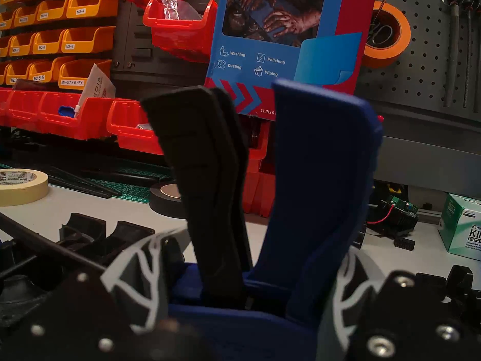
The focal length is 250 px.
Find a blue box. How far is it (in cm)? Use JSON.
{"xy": [290, 8], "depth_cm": 27.0}
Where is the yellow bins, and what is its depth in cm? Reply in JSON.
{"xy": [56, 34], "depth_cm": 51.6}
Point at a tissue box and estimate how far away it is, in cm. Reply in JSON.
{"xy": [472, 232], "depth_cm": 32.1}
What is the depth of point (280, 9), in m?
0.272
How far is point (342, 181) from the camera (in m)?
0.071
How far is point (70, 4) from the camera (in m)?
0.465
